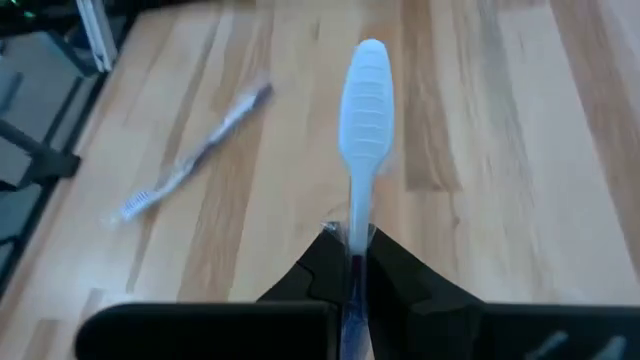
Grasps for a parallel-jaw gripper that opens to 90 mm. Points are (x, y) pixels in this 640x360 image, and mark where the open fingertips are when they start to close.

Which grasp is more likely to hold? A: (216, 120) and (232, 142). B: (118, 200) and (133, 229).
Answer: A

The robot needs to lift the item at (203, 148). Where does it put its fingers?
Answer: [[199, 132], [219, 156]]

